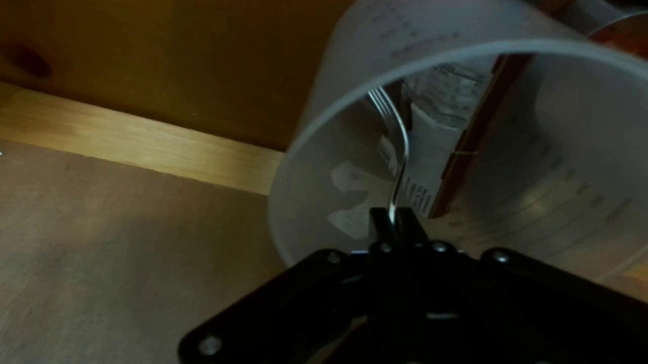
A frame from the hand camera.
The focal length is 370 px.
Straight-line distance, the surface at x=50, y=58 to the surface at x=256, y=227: 152 millimetres.
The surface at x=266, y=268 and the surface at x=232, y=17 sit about 133 millimetres from each other.
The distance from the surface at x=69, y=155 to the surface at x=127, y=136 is 32 millimetres.
